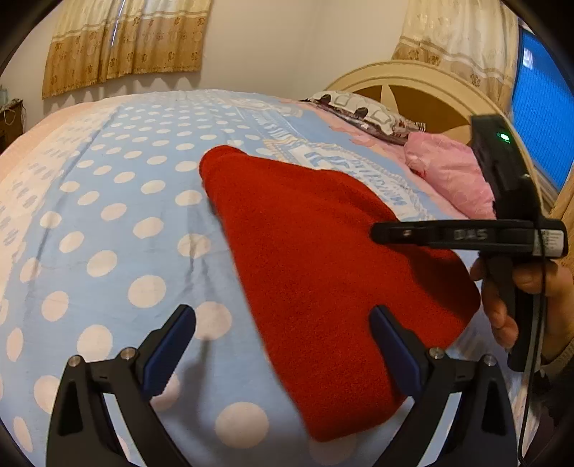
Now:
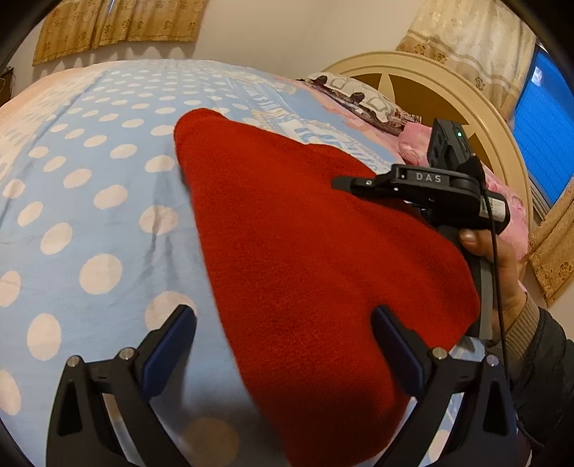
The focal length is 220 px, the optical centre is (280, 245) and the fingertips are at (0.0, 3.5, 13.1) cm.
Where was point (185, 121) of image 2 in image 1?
[209, 158]
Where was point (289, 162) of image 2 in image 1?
[303, 188]
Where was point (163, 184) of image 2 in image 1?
[194, 215]
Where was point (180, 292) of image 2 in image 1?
[218, 302]
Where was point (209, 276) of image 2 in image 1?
[241, 288]
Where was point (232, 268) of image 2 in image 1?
[261, 280]
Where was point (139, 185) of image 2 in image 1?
[172, 217]
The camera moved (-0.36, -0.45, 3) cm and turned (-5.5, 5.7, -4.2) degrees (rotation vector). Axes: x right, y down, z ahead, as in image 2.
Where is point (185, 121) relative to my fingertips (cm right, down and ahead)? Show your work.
Same point in image 1: (209, 158)
Lens distortion: too large to triangulate
Estimated depth ~ 17.3 cm
Right of the camera ~ -9.2 cm
Down from the camera ~ -12.0 cm
From the fingertips = (right, down, depth) - fingertips = (-9.2, -12.0, 17.3) - (0.0, 3.5, 13.1) = (-9.2, -15.5, 4.2) cm
If I closed now, would that point be between the fingertips? no
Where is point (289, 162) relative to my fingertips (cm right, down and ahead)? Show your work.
Same point in image 1: (303, 188)
Lens distortion: small
Without the rotation = (303, 188) rotated by (5.5, -5.7, 4.2) degrees = (286, 166)
Disparity in y = 166 - 162 = 4 px, too small to triangulate
Estimated depth ~ 18.5 cm
Right of the camera ~ 0.8 cm
Down from the camera ~ -7.4 cm
From the fingertips = (right, down, depth) - fingertips = (0.8, -7.4, 18.5) - (0.0, 3.5, 13.1) = (0.8, -10.9, 5.4) cm
If I closed now, would that point be between the fingertips? no
